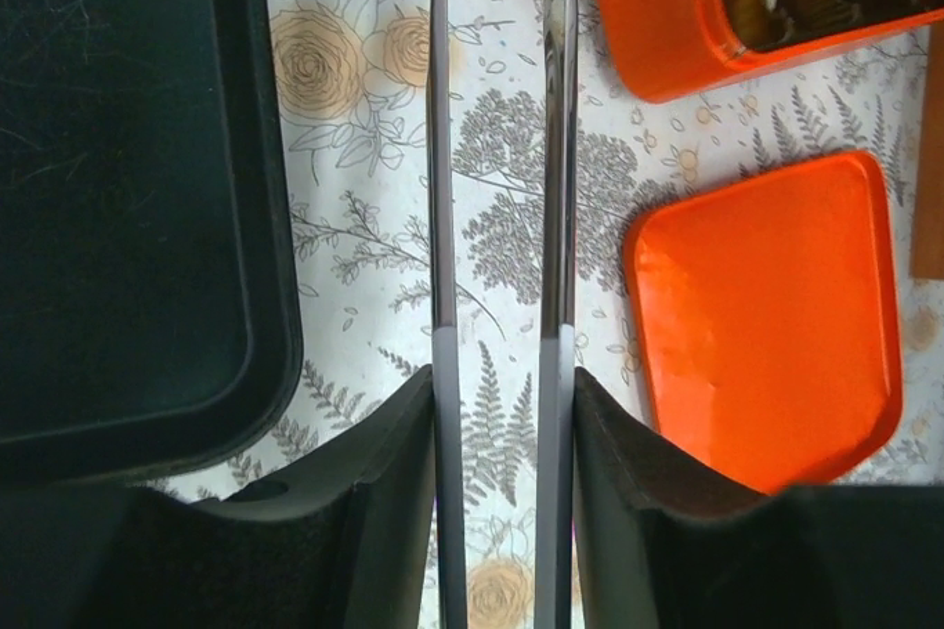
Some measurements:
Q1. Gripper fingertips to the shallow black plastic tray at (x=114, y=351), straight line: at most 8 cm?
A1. no

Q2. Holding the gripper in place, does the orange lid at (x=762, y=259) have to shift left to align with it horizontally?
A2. yes

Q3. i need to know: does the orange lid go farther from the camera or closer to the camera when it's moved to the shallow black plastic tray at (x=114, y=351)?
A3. closer

